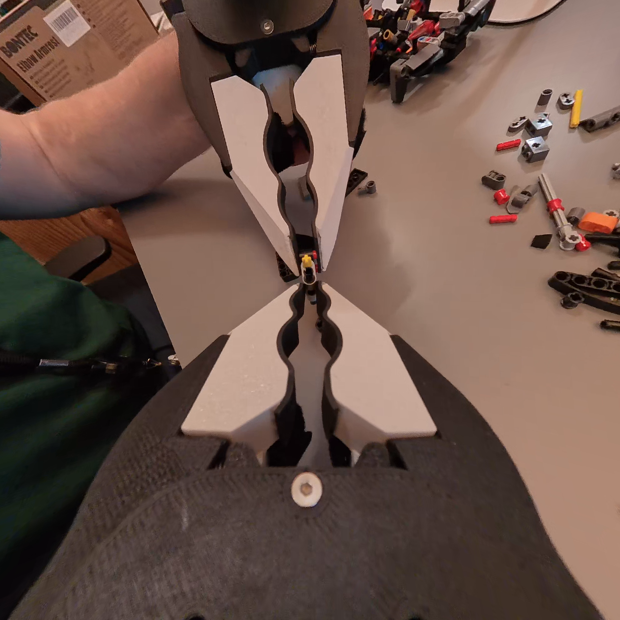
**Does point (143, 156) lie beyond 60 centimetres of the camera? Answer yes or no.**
No

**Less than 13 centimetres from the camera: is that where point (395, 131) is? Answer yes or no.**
No

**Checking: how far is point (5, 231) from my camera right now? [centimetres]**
50.5 centimetres

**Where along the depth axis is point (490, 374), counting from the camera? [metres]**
0.147 metres

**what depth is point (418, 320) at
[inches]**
6.8 inches

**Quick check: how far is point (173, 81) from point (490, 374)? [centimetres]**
32.9 centimetres

